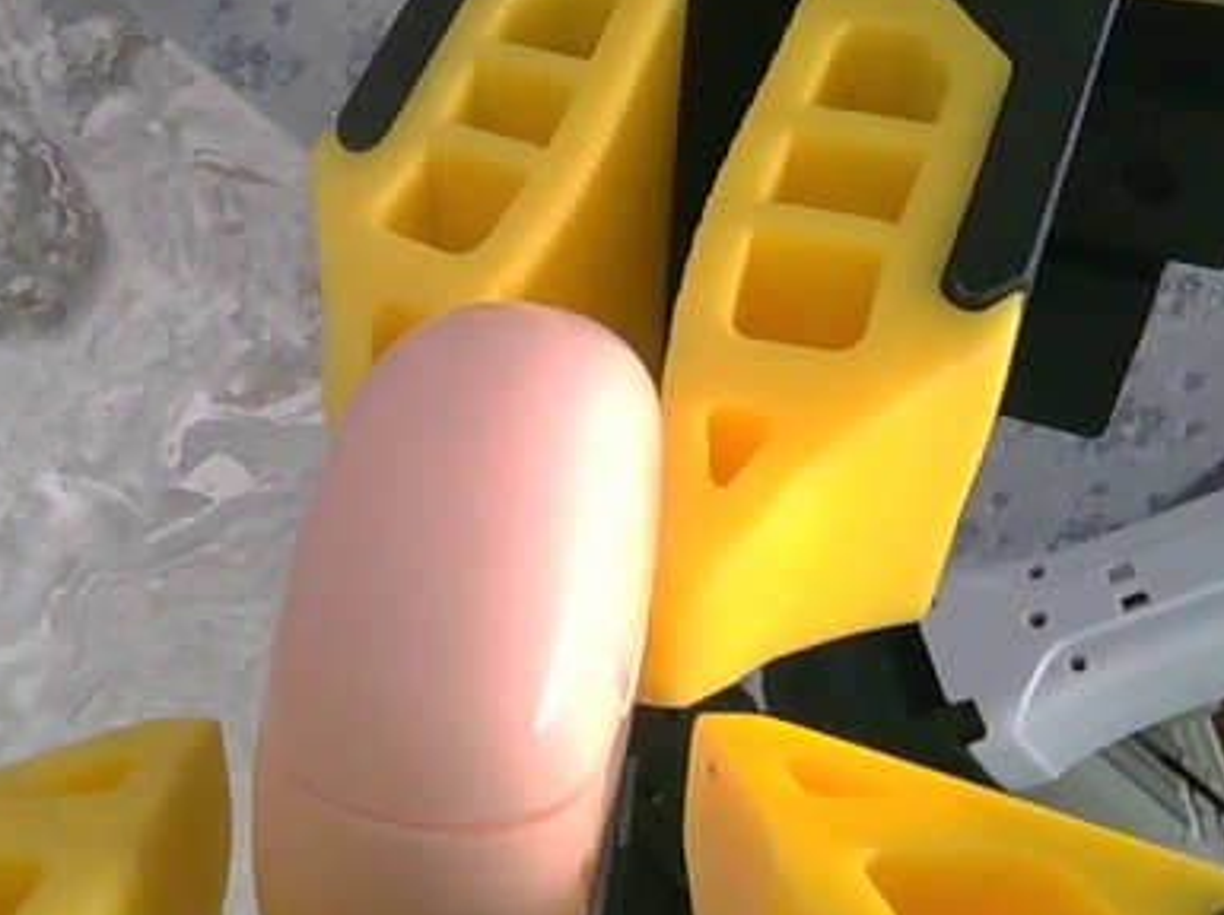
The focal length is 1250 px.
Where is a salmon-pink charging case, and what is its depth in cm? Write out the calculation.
Pixel: (462, 630)
Edge pixels: (274, 643), (629, 716)
Size in the image = sqrt((629 - 274)**2 + (716 - 643)**2) = 362 px
Actual size ~ 2.1 cm
Distance = focal length * actual size / size in the image = 1250 * 2.1 / 362 = 7.3 cm
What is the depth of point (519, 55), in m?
0.12
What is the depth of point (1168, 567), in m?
0.39
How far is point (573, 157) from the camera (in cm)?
11.0
